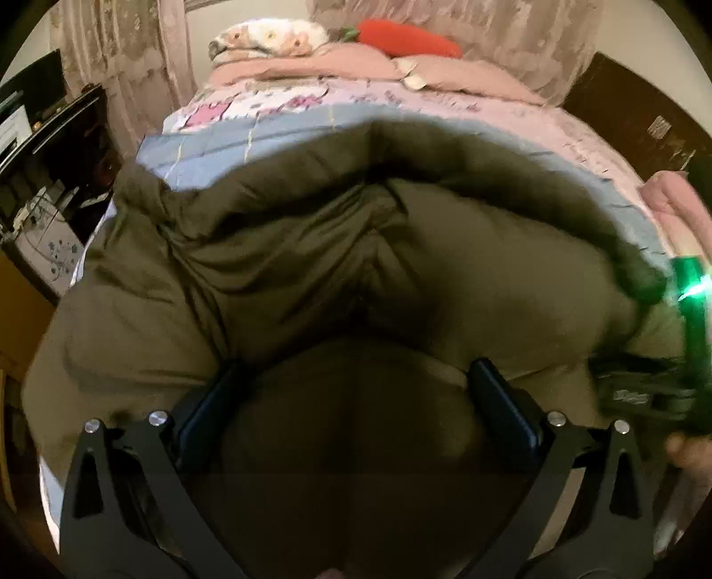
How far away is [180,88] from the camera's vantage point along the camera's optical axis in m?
0.830

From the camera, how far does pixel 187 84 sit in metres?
0.840

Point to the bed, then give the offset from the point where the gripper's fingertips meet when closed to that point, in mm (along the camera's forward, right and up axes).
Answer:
[467,111], offset (501, 323, 531)

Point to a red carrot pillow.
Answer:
[410, 38]

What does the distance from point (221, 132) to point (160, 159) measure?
0.459 feet

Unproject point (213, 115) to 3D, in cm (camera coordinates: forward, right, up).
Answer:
(52.4, -35.8, 42.1)

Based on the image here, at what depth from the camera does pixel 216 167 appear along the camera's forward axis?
37.7 cm

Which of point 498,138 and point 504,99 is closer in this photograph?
point 498,138

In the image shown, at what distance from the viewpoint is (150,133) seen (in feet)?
3.015

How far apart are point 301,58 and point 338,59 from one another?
0.413 feet

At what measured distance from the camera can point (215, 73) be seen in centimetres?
64.8

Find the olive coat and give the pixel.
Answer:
[311, 249]

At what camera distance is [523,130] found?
617 millimetres

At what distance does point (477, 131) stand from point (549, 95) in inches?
50.40

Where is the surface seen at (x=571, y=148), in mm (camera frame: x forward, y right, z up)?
(622, 722, 453)

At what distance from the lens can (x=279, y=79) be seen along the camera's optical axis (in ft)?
2.242

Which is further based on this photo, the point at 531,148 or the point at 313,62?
the point at 313,62

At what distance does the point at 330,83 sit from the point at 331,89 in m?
0.094

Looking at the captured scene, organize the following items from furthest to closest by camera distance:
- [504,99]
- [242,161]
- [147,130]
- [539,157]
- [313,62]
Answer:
[147,130] → [504,99] → [313,62] → [539,157] → [242,161]

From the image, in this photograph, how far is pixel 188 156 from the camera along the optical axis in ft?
1.327

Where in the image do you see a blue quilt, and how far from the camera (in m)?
(213, 151), 0.410 m
